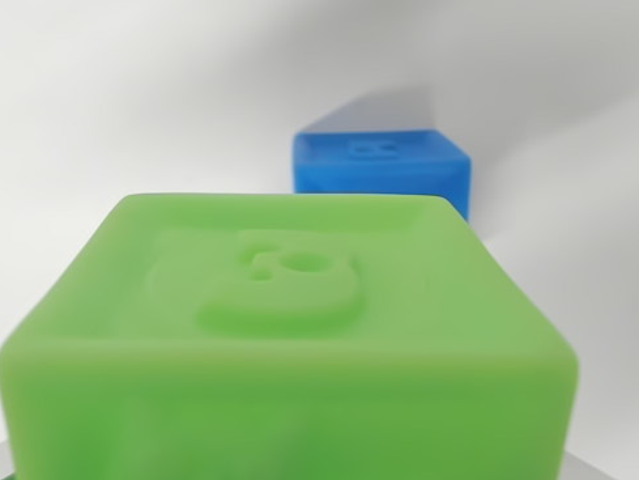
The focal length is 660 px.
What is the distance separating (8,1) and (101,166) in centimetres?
6.4

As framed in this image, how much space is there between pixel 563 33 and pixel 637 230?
0.266 feet

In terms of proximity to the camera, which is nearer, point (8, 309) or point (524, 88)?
point (524, 88)

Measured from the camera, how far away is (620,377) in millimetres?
279

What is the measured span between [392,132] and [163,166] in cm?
8.6

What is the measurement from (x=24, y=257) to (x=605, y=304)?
22.9 centimetres

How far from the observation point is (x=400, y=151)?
0.216 meters

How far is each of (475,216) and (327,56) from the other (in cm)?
8.2

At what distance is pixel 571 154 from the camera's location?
0.812ft

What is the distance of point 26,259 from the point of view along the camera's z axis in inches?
10.11

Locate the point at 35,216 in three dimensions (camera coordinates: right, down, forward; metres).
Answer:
(-0.109, -0.009, 0.251)

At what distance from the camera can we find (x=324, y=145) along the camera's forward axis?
226mm

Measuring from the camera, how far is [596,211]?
0.255 m

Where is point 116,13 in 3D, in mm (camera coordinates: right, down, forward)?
(-71, -79, 228)

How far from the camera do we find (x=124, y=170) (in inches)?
9.69

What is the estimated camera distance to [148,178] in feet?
0.812

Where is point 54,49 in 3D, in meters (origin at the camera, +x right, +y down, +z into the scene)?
(-0.094, -0.068, 0.231)

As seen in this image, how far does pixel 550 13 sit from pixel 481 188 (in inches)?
2.56

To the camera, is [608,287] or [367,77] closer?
[367,77]

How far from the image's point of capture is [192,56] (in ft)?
0.764

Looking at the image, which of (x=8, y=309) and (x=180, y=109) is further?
(x=8, y=309)
